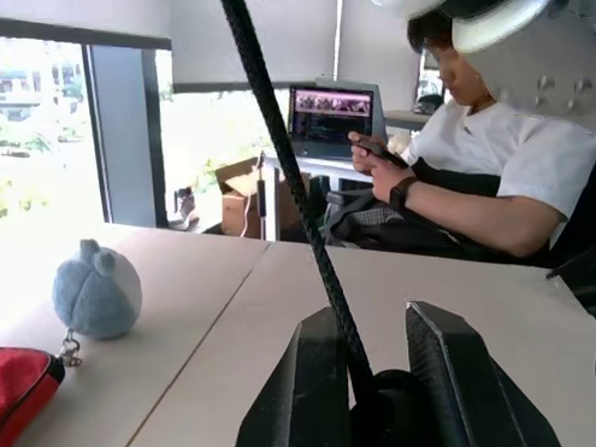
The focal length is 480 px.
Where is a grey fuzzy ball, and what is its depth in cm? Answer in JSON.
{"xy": [95, 289], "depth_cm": 36.2}
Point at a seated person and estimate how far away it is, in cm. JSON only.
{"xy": [479, 178], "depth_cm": 87.2}
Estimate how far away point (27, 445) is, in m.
0.290
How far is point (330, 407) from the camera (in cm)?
6.4
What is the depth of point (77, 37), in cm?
75.0
